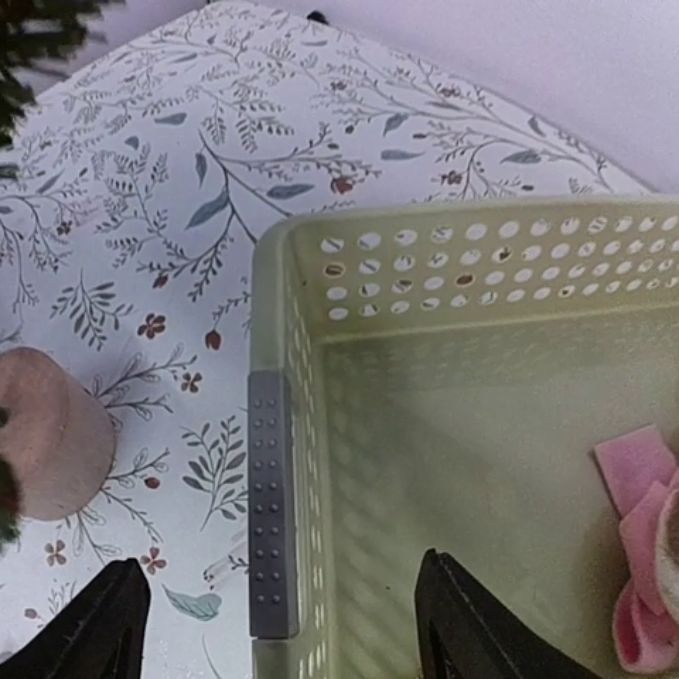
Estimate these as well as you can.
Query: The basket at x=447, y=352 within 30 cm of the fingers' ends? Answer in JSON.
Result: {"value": true}
